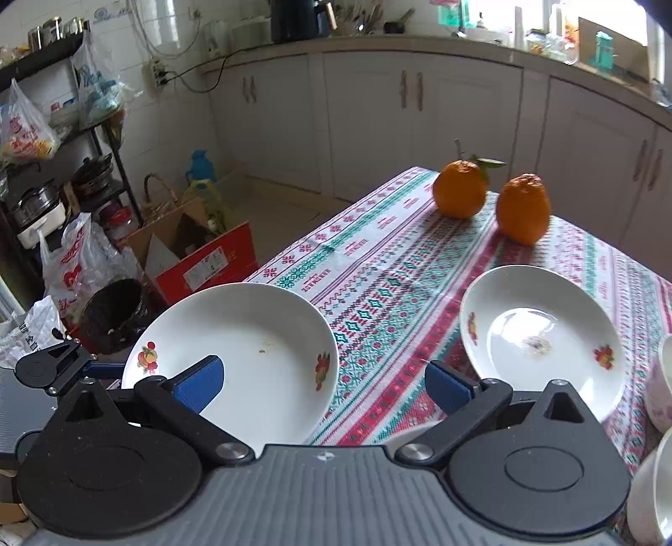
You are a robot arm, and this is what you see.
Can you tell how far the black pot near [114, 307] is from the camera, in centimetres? 85.2
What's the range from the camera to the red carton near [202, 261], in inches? 30.6
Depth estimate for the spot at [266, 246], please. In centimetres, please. 138.2
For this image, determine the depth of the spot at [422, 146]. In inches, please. 39.4
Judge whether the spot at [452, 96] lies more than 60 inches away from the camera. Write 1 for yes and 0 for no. 0
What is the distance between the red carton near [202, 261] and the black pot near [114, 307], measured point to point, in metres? 0.398
